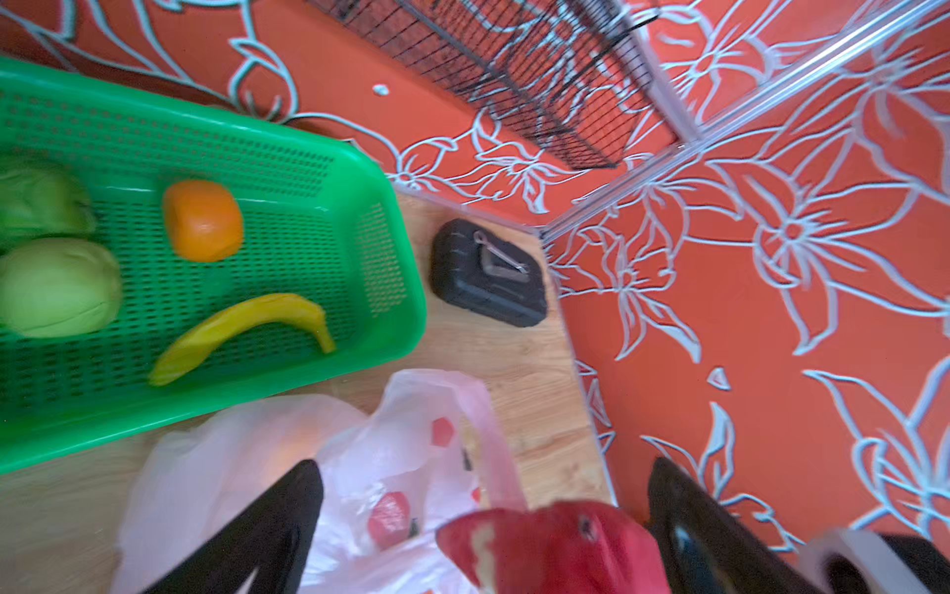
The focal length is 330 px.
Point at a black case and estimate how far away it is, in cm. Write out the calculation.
Position in the image: (493, 295)
Edges: (477, 313), (503, 241)
Size in pixels = √((503 - 477)² + (313 - 241)²) = 77 px
Physical size ≈ 13.8 cm
Distance from the camera = focal length × physical size / size in pixels = 330 × 13.8 / 77 = 59.1 cm
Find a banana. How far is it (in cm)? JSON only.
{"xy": [285, 308], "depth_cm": 36.1}
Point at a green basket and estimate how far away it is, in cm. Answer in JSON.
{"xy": [324, 248], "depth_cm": 45.4}
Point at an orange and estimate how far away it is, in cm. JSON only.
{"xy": [199, 205], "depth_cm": 31.1}
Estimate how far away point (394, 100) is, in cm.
47.7
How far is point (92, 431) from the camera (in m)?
0.206
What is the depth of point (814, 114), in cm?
58.1
